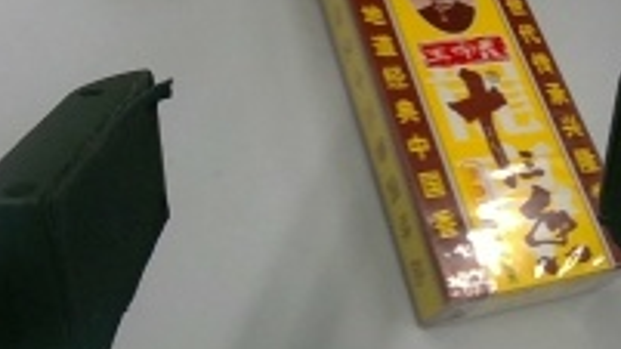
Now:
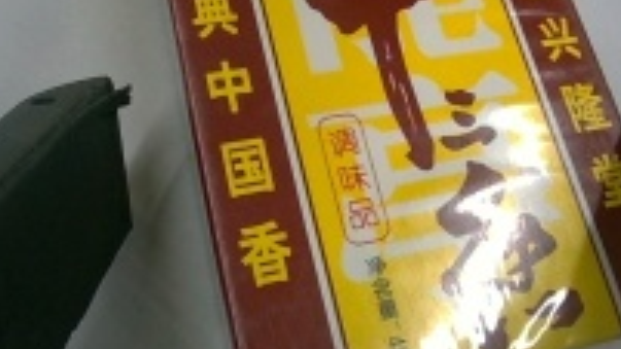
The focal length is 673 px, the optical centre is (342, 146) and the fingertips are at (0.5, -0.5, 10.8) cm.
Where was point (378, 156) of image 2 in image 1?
[490, 181]
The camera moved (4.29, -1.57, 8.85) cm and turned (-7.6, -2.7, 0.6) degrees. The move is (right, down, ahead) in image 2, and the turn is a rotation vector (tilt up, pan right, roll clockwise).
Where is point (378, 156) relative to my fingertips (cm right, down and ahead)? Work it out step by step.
Match in image 1: (490, 181)
Lens distortion: small
Corrected for the turn = (490, 181) rotated by (7.6, 2.7, -0.6) degrees = (524, 90)
Parallax in x = 524 − 378 = 146 px
Pixels from centre = 524 − 342 = 182 px
Depth = (focal length × move right − pixels from centre × move ahead) ÷ parallax = (673 × 4.29 − 182 × 8.85) ÷ 146 = (2887.17 − 1610.7) ÷ 146 = 1276.47 ÷ 146 = 8.7 cm
Right of the camera = (x − centre x) × depth ÷ focal length = (378 − 342) × 8.7 ÷ 673 = 0.5 cm
Down from the camera = (y − centre y) × depth ÷ focal length = (156 − 146) × 8.7 ÷ 673 = 0.1 cm
Offset = (right, down, depth) − fingertips = (0.5, 0.1, 8.7) − (0.5, -0.5, 10.8) = (0.0, 0.6, -2.1) cm
Between the fingers? yes
